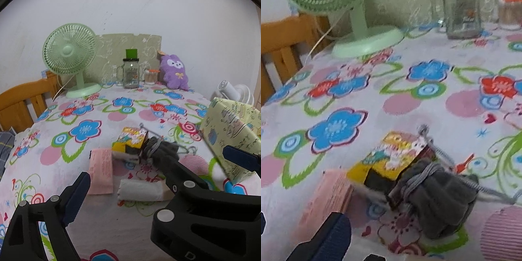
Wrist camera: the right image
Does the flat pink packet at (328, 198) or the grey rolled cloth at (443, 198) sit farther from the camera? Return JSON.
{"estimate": "flat pink packet"}
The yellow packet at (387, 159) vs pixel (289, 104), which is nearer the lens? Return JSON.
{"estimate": "yellow packet at (387, 159)"}
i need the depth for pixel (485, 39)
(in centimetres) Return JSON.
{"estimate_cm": 49.4}
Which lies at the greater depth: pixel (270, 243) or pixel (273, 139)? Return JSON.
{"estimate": "pixel (273, 139)"}
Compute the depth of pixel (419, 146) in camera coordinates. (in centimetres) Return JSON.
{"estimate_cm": 23.9}
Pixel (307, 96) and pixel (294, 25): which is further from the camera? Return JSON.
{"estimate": "pixel (294, 25)"}
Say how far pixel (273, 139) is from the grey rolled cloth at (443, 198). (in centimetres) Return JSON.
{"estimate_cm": 28.3}
